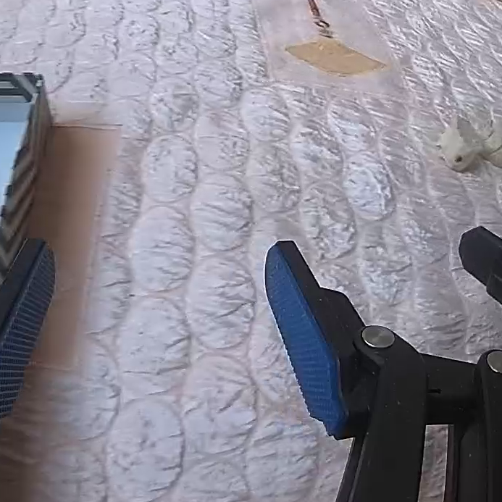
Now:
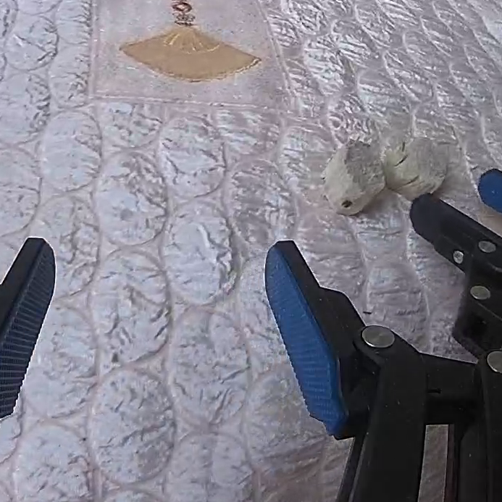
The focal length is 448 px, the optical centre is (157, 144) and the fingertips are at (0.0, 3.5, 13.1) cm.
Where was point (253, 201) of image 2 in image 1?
[397, 155]
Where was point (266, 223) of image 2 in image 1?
[407, 171]
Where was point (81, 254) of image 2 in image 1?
[287, 184]
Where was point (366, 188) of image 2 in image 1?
[471, 148]
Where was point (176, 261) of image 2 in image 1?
[354, 191]
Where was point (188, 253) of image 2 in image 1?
[361, 186]
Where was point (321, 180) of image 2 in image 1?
[437, 146]
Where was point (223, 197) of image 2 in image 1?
[378, 151]
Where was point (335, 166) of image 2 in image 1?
[449, 134]
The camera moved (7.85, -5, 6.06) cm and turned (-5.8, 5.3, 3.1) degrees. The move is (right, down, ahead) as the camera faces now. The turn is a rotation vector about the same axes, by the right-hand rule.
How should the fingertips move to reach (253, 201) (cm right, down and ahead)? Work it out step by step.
In image 1: (397, 155)
Lens distortion: noticeable, but triangulation still works here
Without the rotation = (397, 155) rotated by (5.8, -5.3, -3.1) degrees = (346, 99)
Disparity in y = 99 - 201 = -102 px
Pixels from centre = 99 - 144 = -45 px
Depth = (focal length × move down - pixels from centre × move ahead) / disparity = (448 × (-5) - (-45) × 6.06) / (-102) = (-2240 - (-272.7)) / (-102) = -1967.3 / (-102) = 19.3 cm
Right of the camera = (x - centre x) × depth / focal length = (253 - 157) × 19.3 / 448 = 4.1 cm
Down from the camera = (y - centre y) × depth / focal length = (201 - 144) × 19.3 / 448 = 2.5 cm
From the fingertips = (right, down, depth) - fingertips = (4.1, 2.5, 19.3) - (0.0, 3.5, 13.1) = (4.1, -1.0, 6.2) cm
Between the fingers? no
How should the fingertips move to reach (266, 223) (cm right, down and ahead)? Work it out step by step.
In image 1: (407, 171)
Lens distortion: noticeable, but triangulation still works here
Without the rotation = (407, 171) rotated by (5.8, -5.3, -3.1) degrees = (355, 114)
Disparity in y = 114 - 223 = -109 px
Pixels from centre = 114 - 144 = -30 px
Depth = (focal length × move down - pixels from centre × move ahead) / disparity = (448 × (-5) - (-30) × 6.06) / (-109) = (-2240 - (-181.8)) / (-109) = -2058.2 / (-109) = 18.9 cm
Right of the camera ≈ 4.8 cm
Down from the camera ≈ 3.4 cm
From the fingertips = (right, down, depth) - fingertips = (4.8, 3.4, 18.9) - (0.0, 3.5, 13.1) = (4.8, -0.1, 5.8) cm
Between the fingers? no
